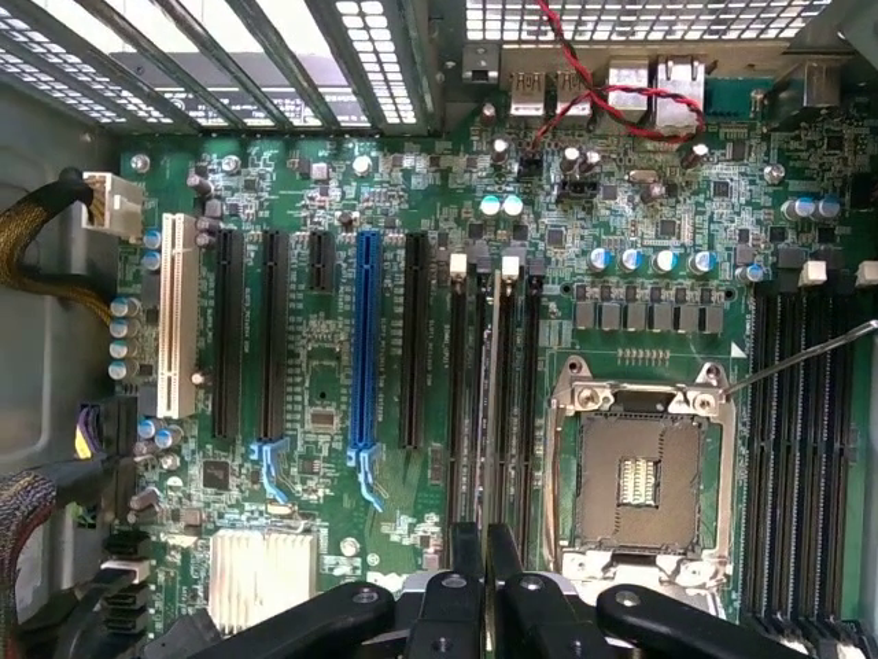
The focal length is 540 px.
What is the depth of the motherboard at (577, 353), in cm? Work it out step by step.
Actual size ≈ 31.7 cm
Edges: (113, 364), (868, 347)
Size in pixels = √((868 - 113)² + (364 - 347)²) = 755 px
Distance = focal length · actual size / size in pixels = 540 · 31.7 / 755 = 22.7 cm
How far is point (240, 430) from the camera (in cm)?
23.8
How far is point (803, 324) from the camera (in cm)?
22.0
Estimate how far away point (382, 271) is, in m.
0.23
